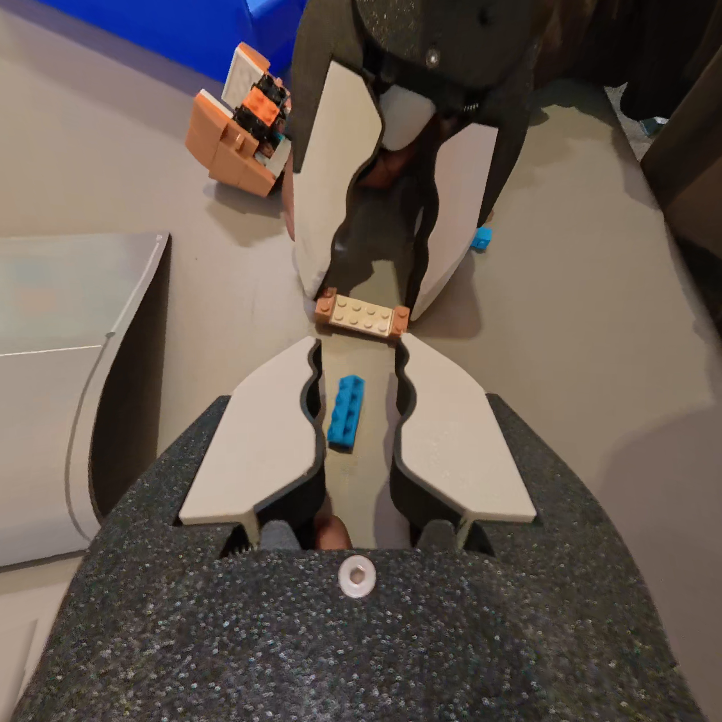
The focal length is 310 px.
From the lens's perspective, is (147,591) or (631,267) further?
(631,267)

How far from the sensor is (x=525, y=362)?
0.180 meters

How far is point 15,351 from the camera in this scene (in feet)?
0.389

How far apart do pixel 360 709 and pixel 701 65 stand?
39.1 cm

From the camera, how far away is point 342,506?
5.57 inches

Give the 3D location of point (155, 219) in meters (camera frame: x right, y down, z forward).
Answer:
(-0.124, -0.085, 0.189)

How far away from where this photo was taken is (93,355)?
4.66 inches

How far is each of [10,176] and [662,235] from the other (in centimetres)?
43.5

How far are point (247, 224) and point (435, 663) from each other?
0.214 meters

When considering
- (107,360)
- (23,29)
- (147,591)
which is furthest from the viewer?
(23,29)

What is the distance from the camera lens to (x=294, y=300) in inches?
7.05

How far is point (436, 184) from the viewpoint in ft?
0.466

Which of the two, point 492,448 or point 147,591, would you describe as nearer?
point 147,591

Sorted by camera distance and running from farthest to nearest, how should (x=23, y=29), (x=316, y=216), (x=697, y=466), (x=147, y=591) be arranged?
(x=23, y=29) > (x=697, y=466) > (x=316, y=216) > (x=147, y=591)

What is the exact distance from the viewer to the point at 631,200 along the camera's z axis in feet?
0.800

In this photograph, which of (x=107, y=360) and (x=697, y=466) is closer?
(x=107, y=360)

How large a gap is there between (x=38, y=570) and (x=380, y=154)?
238 millimetres

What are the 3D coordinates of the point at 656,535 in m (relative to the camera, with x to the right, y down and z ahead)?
(0.142, 0.084, 0.152)

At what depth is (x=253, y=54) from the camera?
0.176m

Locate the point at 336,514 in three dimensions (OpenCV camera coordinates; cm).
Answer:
(-1.1, 6.8, 14.0)

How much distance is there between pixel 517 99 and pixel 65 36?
1.128ft

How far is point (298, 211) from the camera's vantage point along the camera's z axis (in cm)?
13.8

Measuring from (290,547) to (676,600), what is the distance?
0.192 meters
